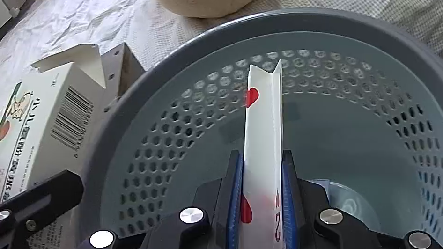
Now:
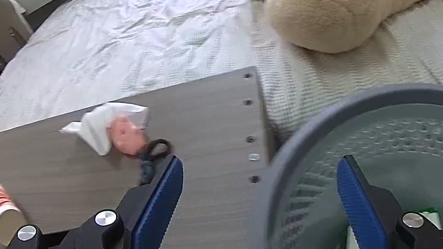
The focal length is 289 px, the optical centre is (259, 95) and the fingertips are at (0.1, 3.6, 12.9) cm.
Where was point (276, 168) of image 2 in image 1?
[99, 126]
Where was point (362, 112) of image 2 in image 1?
[211, 51]
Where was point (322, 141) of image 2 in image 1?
[162, 90]
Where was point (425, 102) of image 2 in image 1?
[287, 30]
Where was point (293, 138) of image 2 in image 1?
[126, 93]
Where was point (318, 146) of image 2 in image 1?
[157, 96]
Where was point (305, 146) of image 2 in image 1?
[136, 98]
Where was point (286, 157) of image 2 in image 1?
[112, 112]
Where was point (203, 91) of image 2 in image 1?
[80, 77]
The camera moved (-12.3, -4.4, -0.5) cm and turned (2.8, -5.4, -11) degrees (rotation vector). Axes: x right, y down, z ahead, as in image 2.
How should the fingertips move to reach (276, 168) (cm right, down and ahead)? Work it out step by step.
In image 1: (99, 126)
Lens distortion: too large to triangulate
Depth by eye ≈ 22.2 cm
Right of the camera ≈ 1.3 cm
Down from the camera ≈ 5.8 cm
Offset = (right, down, depth) - fingertips = (1.3, 5.8, 22.2) - (0.1, 3.6, 12.9) = (1.2, 2.2, 9.3) cm
Between the fingers? no
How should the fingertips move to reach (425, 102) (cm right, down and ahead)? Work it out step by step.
In image 1: (287, 30)
Lens distortion: too large to triangulate
Depth by eye ≈ 24.7 cm
Right of the camera ≈ 16.1 cm
Down from the camera ≈ 0.6 cm
Offset = (right, down, depth) - fingertips = (16.1, 0.6, 24.7) - (0.1, 3.6, 12.9) = (16.0, -3.0, 11.8) cm
Between the fingers? no
